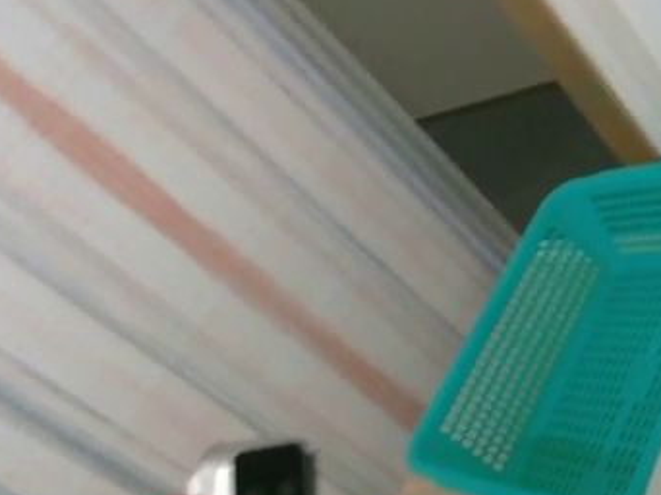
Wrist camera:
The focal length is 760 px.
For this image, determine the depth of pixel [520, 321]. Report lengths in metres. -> 0.759 m
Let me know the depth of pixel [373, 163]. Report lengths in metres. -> 0.914 m
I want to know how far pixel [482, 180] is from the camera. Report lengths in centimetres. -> 296.1 cm
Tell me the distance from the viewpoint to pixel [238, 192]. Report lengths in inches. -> 32.9 in
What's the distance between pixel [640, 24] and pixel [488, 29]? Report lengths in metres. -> 2.357 m
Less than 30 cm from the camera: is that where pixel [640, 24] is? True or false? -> false
